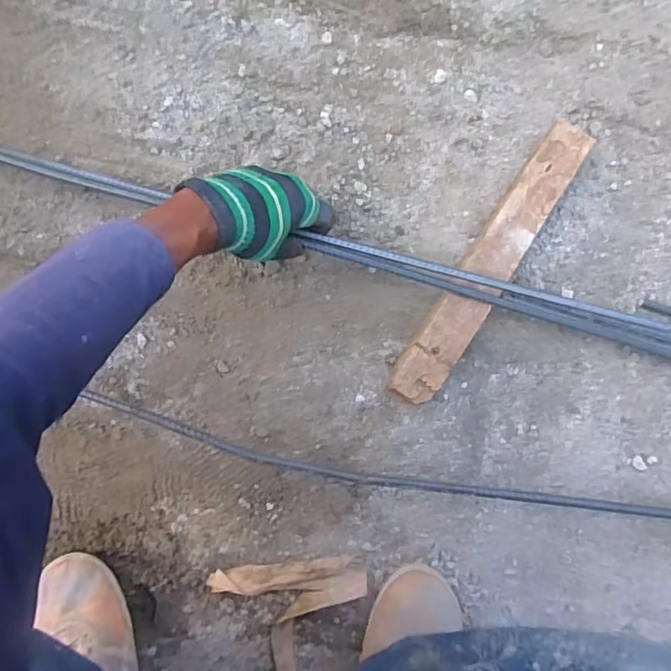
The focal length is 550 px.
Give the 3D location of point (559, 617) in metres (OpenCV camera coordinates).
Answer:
(0.248, 0.311, 0.603)

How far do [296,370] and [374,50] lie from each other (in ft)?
1.313

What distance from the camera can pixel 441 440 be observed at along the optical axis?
0.612 meters

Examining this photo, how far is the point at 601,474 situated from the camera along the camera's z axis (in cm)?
61.7

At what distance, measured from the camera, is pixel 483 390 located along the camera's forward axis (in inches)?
24.35

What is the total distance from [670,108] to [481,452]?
0.476 m

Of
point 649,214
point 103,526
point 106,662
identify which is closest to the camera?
point 106,662

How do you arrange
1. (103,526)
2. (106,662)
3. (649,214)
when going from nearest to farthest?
(106,662) → (103,526) → (649,214)

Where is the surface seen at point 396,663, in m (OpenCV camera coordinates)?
(0.057, 0.303, 0.504)

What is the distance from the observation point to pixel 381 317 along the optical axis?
624mm

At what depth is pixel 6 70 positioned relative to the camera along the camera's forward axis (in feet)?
2.037

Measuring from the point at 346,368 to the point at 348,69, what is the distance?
360mm

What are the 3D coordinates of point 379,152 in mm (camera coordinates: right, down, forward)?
(53, -219, 653)

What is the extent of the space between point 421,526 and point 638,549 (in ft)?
0.809

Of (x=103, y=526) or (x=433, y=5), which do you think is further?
(x=433, y=5)

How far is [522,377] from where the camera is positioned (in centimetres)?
62.0

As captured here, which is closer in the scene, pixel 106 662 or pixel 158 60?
pixel 106 662

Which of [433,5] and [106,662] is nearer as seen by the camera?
[106,662]

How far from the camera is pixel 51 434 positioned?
594 mm

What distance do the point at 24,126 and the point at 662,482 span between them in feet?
2.693

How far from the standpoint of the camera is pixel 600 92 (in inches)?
26.14

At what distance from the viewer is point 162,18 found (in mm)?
630

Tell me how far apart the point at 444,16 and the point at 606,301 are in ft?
1.306
